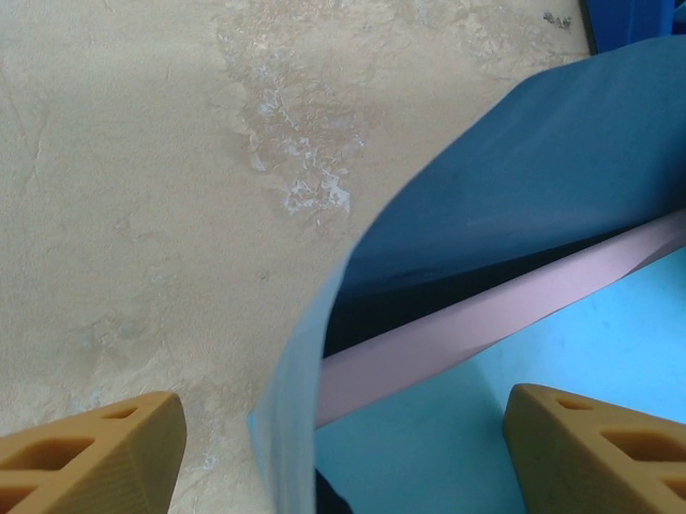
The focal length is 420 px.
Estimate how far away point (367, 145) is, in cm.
28.0
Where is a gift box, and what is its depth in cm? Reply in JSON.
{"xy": [504, 312], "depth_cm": 10.6}
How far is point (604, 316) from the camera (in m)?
0.111
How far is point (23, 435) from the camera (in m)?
0.072
